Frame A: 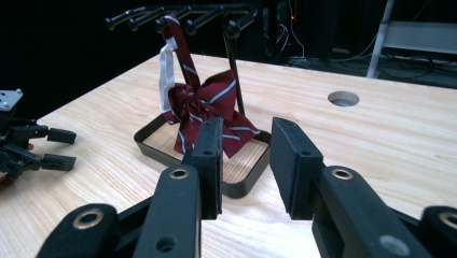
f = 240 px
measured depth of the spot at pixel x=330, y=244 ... 6 centimeters
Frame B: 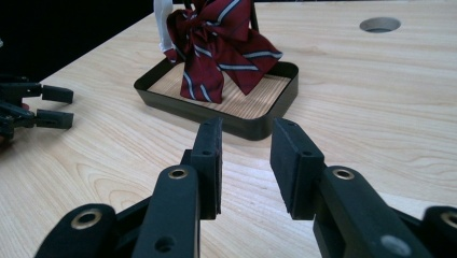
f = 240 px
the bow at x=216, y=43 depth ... 24 centimeters
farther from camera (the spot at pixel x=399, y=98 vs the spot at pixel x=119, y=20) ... the spot at pixel x=119, y=20
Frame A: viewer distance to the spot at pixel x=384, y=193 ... 26 centimeters
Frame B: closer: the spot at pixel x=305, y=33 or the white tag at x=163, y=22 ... the white tag at x=163, y=22
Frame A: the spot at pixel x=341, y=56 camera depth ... 188 centimeters
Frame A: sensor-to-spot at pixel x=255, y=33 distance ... 156 centimeters
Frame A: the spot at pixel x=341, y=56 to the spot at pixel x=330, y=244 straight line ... 212 centimeters
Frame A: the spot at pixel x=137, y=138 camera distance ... 36 centimeters
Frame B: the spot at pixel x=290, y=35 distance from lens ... 36 centimeters
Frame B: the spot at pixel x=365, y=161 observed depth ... 19 centimeters
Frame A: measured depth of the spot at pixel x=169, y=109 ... 34 centimeters
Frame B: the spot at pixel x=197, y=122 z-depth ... 27 centimeters
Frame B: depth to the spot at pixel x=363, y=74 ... 26 centimeters
